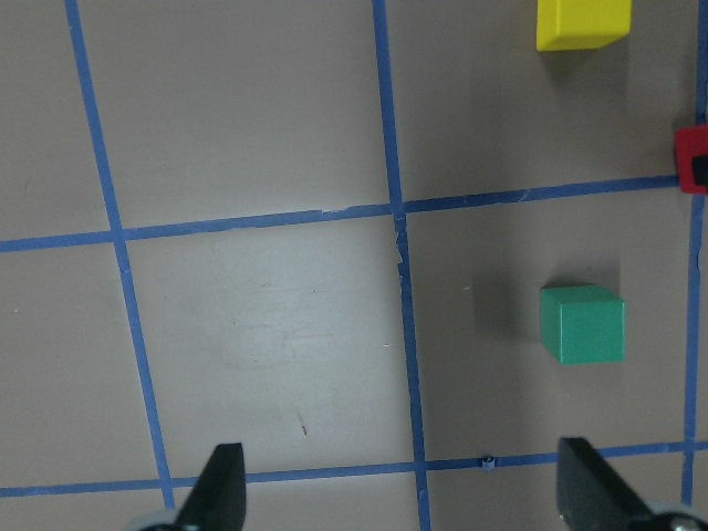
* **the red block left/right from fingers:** right 23 cm
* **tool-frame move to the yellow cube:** right 13 cm, then up 20 cm, then forward 21 cm
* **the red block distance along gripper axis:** 23 cm
